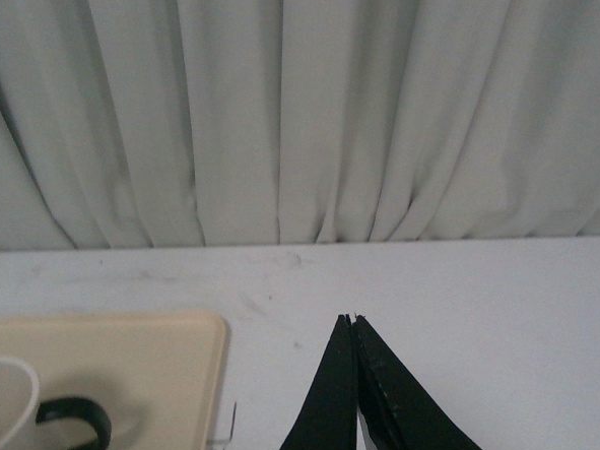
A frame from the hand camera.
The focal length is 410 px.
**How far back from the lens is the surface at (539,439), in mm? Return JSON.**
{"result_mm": 327}

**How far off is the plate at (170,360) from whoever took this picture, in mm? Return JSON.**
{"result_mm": 390}

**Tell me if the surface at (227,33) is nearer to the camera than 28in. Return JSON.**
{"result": true}

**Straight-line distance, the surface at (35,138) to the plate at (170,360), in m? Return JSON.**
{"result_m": 0.278}

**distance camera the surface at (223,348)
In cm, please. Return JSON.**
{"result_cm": 40.3}

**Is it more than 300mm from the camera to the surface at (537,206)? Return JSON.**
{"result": true}

